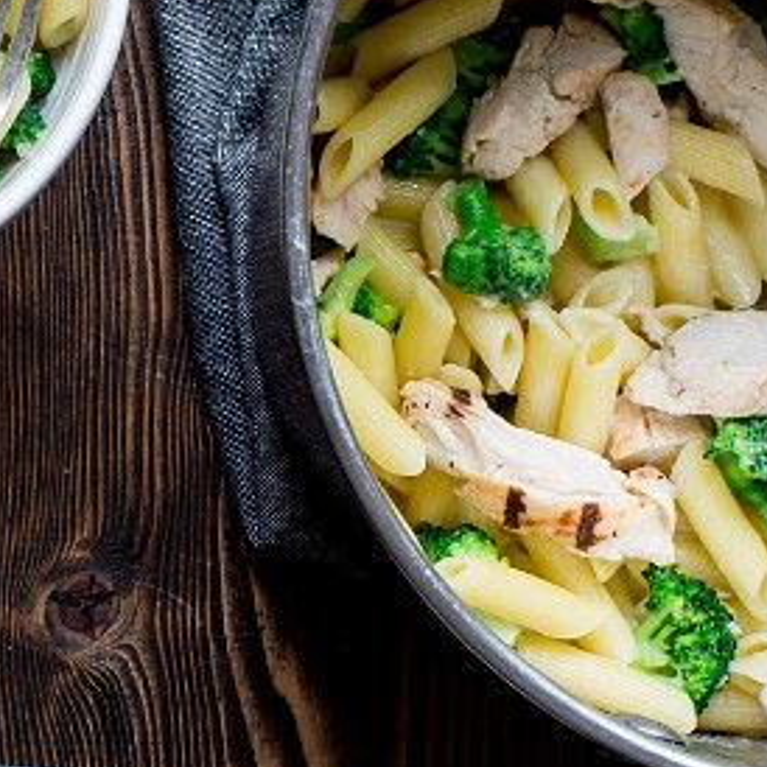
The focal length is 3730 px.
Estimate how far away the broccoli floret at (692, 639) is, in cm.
86.0
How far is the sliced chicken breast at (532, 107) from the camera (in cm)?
86.8
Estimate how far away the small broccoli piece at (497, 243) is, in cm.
86.0
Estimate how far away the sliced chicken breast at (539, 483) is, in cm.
85.4
